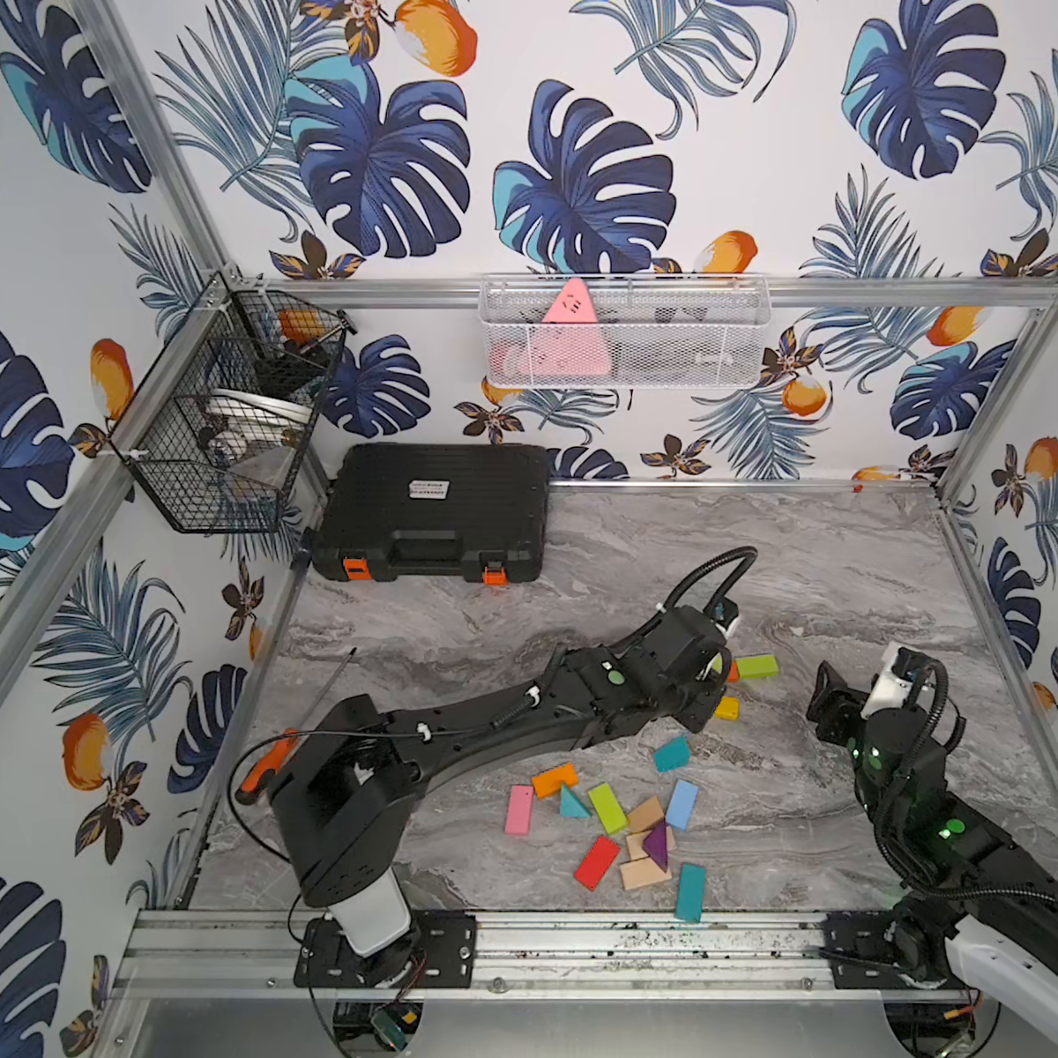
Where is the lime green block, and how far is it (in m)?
(614, 819), 0.849 m
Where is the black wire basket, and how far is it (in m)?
(217, 437), 0.848 m
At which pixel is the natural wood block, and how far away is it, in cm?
(638, 872), 81.1 cm
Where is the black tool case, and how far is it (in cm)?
(406, 512), 112.1 cm
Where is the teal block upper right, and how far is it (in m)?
(675, 754), 0.917 m
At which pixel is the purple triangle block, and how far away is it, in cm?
(656, 842), 80.8 cm
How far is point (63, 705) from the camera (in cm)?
67.3
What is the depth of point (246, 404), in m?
0.798
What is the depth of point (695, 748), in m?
0.923
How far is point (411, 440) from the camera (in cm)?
120.5
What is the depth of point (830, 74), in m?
0.759
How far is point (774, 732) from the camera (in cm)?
93.5
